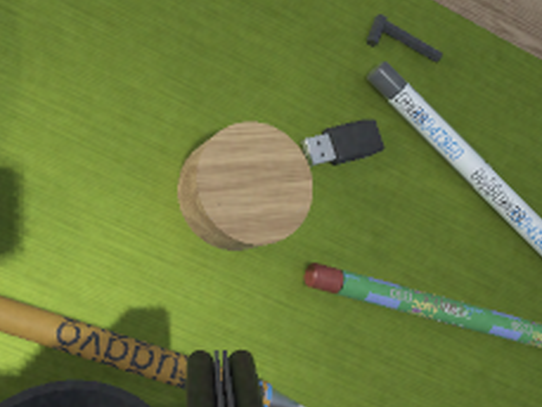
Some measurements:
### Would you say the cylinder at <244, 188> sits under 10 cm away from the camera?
No

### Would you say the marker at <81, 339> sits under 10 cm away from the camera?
No

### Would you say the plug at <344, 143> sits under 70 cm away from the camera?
Yes

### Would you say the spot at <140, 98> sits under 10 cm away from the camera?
No

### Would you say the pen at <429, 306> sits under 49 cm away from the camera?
Yes

